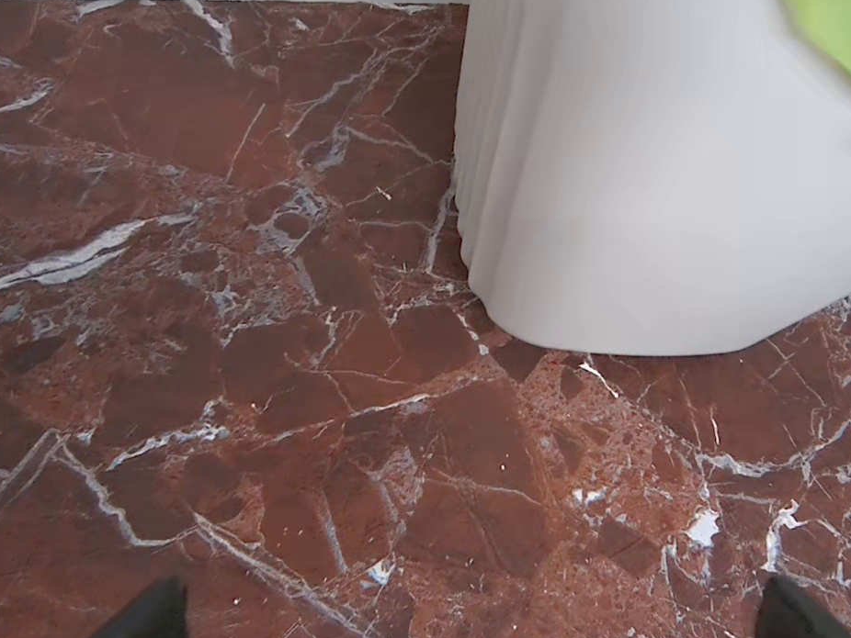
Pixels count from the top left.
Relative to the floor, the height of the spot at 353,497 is 0.0 centimetres.
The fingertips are 22.6 centimetres off the floor.
